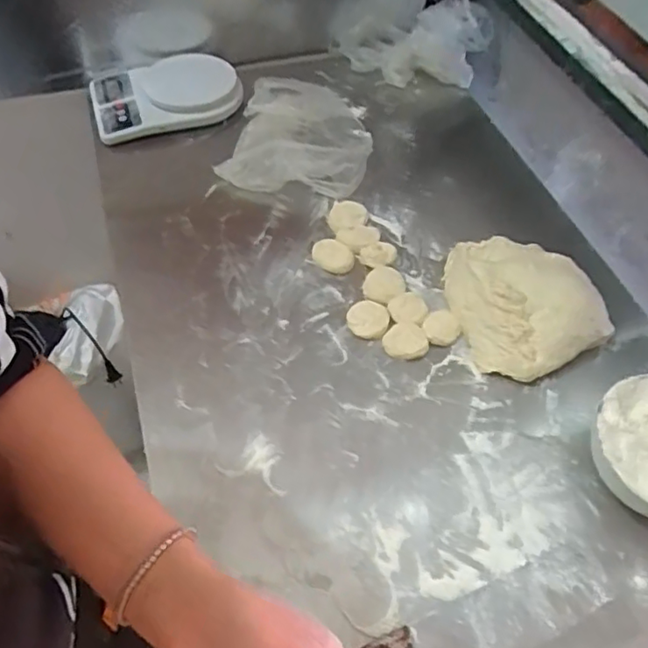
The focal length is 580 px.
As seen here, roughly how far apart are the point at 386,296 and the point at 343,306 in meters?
0.05

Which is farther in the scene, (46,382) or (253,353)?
(253,353)

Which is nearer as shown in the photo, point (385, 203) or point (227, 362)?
point (227, 362)

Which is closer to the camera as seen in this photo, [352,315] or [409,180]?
[352,315]

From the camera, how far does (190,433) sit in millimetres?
587

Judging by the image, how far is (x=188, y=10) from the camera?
904 millimetres

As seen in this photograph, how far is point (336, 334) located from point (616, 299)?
333 millimetres

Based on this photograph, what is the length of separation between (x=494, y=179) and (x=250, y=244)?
39.1 centimetres

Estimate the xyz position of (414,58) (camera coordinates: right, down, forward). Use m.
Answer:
(0.148, -0.434, 0.950)

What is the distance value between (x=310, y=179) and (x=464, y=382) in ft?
1.13

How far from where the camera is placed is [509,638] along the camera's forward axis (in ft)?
1.57

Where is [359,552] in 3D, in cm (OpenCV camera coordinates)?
(3.2, 20.6, 52.5)

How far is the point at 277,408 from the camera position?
1.994 ft

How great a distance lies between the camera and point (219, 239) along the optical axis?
73.5cm

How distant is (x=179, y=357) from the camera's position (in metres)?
0.63

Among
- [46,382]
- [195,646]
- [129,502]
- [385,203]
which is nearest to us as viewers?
[195,646]

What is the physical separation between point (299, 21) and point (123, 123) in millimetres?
422

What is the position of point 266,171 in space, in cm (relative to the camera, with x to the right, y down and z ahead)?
(-7.7, -20.4, 77.6)

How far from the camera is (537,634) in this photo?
484mm

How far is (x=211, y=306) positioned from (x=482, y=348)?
1.017 feet

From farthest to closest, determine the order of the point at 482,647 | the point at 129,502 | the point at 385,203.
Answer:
the point at 385,203 > the point at 482,647 > the point at 129,502

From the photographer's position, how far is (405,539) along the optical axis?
20.89 inches

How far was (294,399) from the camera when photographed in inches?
24.16
